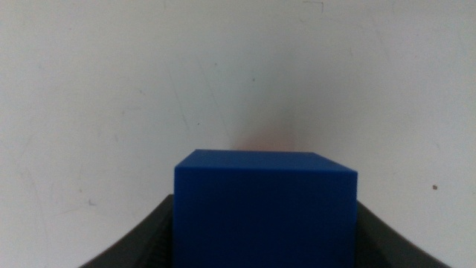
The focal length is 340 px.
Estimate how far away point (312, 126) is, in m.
0.249
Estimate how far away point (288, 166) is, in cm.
12.1
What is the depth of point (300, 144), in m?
0.248
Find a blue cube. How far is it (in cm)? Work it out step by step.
Pixel: (265, 203)
Edges: (173, 208), (356, 208)
Apparent span = 356 - 173 = 183 px
True span: about 5.6 cm
Depth = focal length * true span / apparent span = 340 * 5.6 / 183 = 10.4 cm
